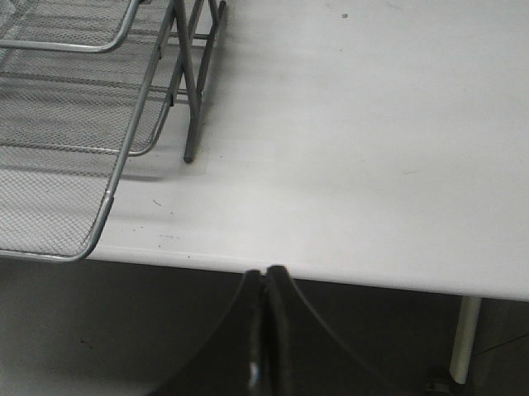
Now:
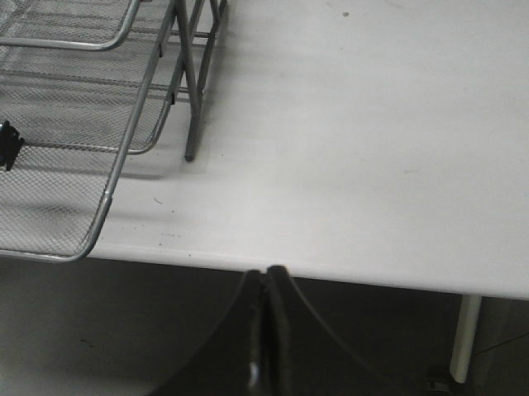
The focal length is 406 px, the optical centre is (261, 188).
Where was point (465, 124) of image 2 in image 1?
[464, 125]
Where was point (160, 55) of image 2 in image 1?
[160, 57]
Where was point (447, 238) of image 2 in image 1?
[446, 240]
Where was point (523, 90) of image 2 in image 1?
[522, 91]
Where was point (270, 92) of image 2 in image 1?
[269, 94]
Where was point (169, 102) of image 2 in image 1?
[168, 104]
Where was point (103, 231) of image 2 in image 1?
[104, 232]
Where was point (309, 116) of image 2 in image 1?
[308, 118]
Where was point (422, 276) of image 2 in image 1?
[421, 278]
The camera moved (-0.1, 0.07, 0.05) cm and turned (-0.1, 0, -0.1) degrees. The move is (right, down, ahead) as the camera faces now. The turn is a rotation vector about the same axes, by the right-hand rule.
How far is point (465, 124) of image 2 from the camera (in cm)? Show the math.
In image 1: (464, 125)
Lens distortion: small
With the camera's turn undone = (464, 125) rotated by (0.1, 0, 0.1) degrees = (464, 125)
Parallax in x = 464 - 465 = -1 px, too small to triangulate
Depth by eye: about 47.9 cm
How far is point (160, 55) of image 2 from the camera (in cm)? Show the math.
In image 1: (160, 57)
Lens distortion: small
With the camera's turn undone = (160, 57) rotated by (0.1, 0, 0.1) degrees = (160, 56)
Parallax in y = 56 - 55 = 1 px, too small to triangulate
Depth by eye: about 35.8 cm
